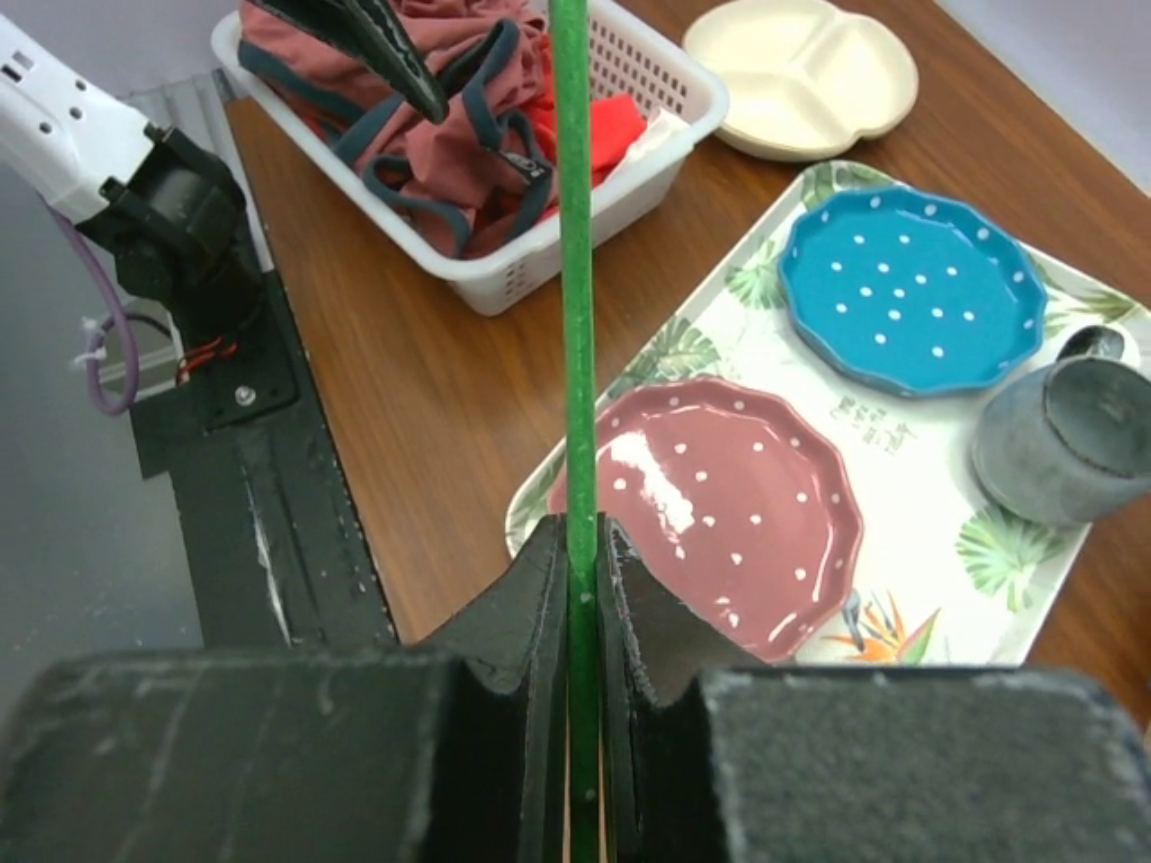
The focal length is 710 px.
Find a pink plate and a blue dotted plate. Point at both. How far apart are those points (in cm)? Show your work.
Pink plate: pixel (729, 493), depth: about 46.6 cm
Blue dotted plate: pixel (912, 295), depth: about 53.6 cm
Offset in the image plane: about 21.2 cm
Depth offset = 53.6 - 46.6 = 7.0 cm
Distance = sqrt(offset in the image plane^2 + depth offset^2) = sqrt(21.2^2 + 7.0^2) = 22.3 cm
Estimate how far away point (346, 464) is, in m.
0.49
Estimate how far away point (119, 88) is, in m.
0.64
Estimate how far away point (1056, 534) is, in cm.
45.9
